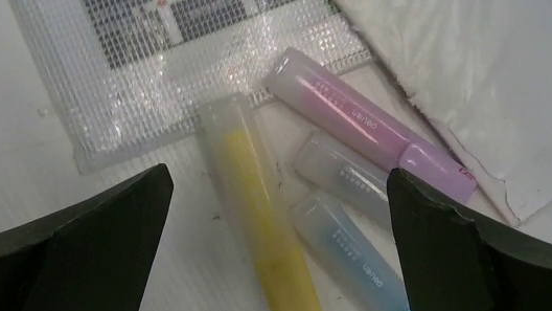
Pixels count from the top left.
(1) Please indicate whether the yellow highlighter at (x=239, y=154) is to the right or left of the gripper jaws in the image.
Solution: left
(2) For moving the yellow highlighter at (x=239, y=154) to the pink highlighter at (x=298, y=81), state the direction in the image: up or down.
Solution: up
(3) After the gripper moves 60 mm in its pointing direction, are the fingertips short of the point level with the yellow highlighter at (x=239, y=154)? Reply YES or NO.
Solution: NO
